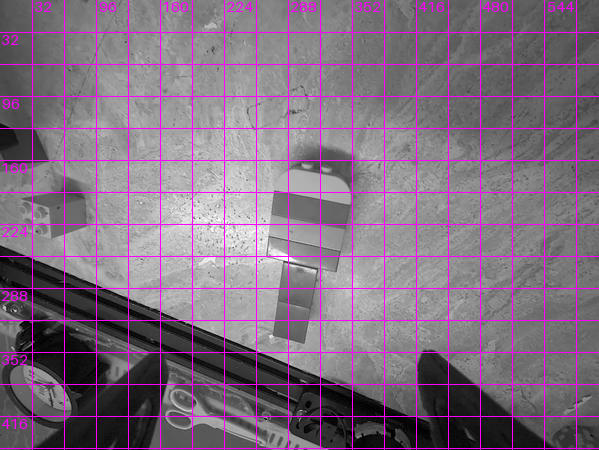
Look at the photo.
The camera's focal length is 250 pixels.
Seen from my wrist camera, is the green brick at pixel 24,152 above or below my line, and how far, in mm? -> 32 mm up
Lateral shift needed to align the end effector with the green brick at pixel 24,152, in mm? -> 271 mm left
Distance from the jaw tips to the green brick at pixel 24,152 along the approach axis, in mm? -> 194 mm
